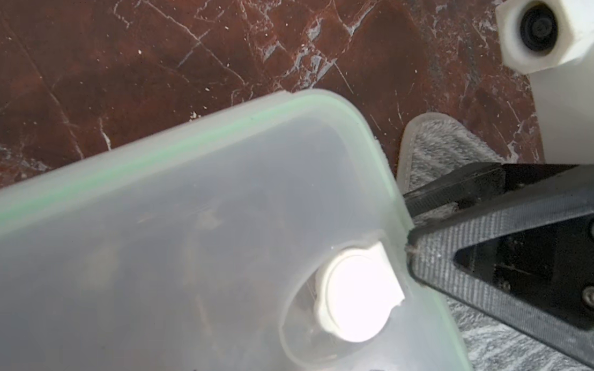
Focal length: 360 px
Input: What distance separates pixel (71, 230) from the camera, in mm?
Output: 153 millimetres
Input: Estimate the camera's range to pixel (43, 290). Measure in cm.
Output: 14.5 centimetres
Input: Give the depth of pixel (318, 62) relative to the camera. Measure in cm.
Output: 22.6 centimetres
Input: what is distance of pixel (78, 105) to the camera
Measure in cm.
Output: 16.3 centimetres
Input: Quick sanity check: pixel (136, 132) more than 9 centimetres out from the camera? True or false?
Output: true
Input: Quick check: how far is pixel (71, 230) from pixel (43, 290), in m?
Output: 0.025 metres
